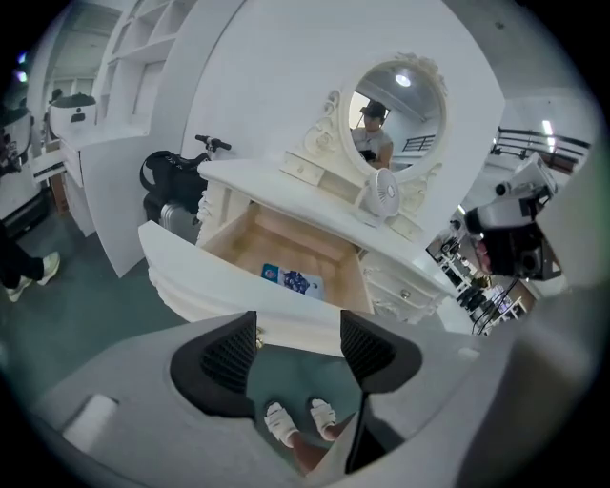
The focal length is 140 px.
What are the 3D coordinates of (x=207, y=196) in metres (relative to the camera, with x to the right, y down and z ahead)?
(-0.256, -0.122, 0.333)

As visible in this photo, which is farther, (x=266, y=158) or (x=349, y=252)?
(x=266, y=158)

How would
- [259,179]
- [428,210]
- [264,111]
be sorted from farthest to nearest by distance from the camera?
[428,210] → [264,111] → [259,179]

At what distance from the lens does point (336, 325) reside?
6.48 inches

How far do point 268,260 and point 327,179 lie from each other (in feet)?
1.347

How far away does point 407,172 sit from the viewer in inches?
22.11

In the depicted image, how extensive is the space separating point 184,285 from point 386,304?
55.5 cm

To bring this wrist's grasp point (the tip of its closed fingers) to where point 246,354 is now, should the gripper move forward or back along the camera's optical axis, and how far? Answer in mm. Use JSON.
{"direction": "back", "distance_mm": 32}

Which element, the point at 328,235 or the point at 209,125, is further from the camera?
the point at 209,125

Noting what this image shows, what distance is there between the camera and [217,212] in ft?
1.165

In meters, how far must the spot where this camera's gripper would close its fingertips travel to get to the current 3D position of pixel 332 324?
0.077

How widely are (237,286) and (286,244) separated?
26.3 centimetres

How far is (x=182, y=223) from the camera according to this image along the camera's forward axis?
49.3cm

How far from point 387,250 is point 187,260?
413 millimetres

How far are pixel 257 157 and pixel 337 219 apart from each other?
536 mm

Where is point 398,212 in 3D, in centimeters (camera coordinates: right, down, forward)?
(41.3, -13.3, 55.0)

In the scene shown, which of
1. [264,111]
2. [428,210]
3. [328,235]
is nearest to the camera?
[328,235]

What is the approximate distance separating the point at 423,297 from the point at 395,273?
0.184 m

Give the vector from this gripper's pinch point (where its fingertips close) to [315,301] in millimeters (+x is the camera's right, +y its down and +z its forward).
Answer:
(6, 19, 59)

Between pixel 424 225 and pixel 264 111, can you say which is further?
pixel 424 225

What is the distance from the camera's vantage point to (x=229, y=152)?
62.0cm

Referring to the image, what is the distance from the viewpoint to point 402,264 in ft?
1.150

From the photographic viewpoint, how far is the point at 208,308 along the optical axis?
0.136 m

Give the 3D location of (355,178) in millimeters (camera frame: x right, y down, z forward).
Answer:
(241, -293, 606)

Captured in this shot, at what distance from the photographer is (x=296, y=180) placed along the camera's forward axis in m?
0.511

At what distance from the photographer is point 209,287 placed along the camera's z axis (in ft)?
0.434

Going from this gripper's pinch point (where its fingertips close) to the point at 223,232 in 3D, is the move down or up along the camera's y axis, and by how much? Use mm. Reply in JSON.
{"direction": "up", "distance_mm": 73}
